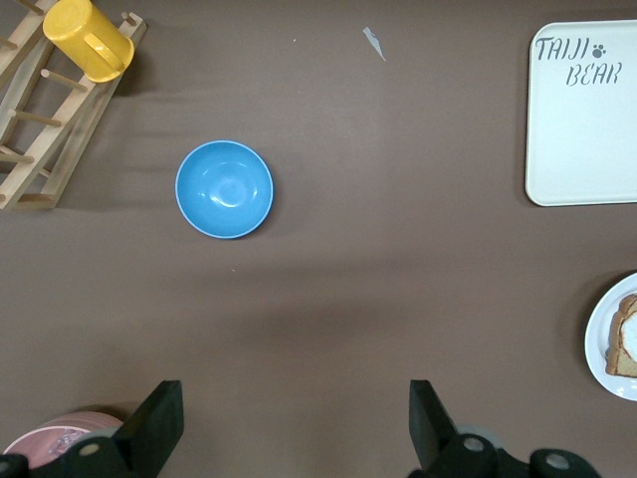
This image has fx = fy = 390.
Prompt: Quick sanity check: is the plate at (224, 188) closer than 20 cm to the end effector tips?
Response: No.

